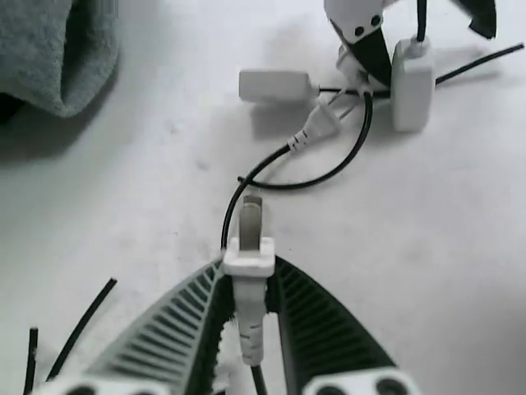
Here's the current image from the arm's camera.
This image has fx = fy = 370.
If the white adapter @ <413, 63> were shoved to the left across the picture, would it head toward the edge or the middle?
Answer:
the middle
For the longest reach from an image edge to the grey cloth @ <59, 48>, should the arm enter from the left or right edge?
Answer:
right
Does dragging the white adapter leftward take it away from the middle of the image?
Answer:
no
